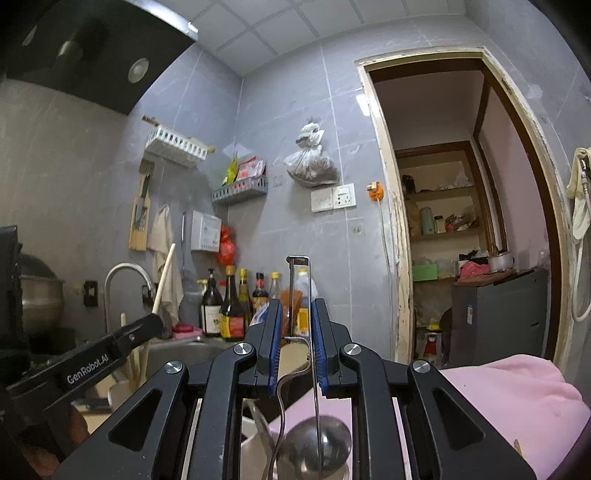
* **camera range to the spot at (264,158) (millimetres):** 1013
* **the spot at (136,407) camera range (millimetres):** 44
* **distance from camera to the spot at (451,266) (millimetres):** 1555
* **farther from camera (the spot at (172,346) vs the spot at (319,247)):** spot at (319,247)
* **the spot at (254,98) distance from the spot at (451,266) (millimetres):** 1917
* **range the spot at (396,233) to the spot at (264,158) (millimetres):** 683
